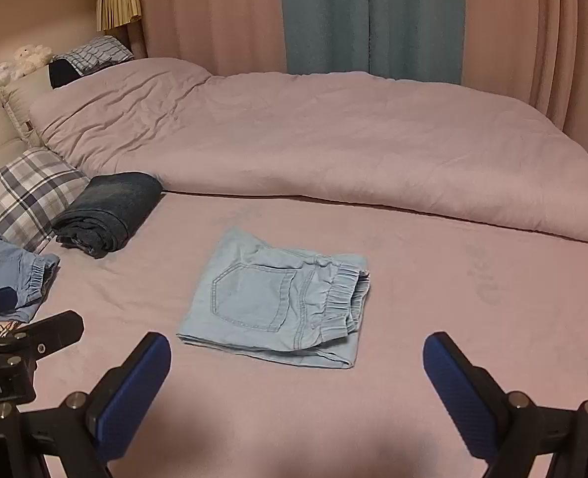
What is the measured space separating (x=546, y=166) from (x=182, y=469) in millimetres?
864

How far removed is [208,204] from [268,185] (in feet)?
0.46

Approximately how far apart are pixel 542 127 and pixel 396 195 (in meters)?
0.72

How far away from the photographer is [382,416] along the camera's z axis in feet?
0.93

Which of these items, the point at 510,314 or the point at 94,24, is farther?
the point at 94,24

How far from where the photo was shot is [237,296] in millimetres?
423

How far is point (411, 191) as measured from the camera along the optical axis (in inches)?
20.54

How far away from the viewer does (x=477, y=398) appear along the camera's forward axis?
0.219ft

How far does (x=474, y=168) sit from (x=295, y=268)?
1.316 ft

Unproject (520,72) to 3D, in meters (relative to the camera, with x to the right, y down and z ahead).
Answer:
(0.908, -0.684, 0.842)

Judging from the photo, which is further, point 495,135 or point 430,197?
point 495,135

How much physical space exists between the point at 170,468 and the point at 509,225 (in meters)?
0.66

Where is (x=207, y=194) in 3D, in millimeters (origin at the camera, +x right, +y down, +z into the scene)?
(-196, -101, 669)

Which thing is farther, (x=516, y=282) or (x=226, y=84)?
(x=226, y=84)

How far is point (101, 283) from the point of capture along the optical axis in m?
0.48

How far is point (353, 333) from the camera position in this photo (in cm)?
37.2

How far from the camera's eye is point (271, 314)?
1.301 feet

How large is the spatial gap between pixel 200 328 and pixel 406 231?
0.37 m

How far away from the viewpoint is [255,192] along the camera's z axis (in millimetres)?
629

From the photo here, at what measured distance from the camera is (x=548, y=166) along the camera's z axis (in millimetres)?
511

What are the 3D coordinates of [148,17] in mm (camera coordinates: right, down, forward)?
(-738, -1124, 1109)

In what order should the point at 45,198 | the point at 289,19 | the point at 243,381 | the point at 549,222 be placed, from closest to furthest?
1. the point at 243,381
2. the point at 549,222
3. the point at 45,198
4. the point at 289,19

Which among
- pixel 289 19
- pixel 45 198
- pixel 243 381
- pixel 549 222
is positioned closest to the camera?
pixel 243 381
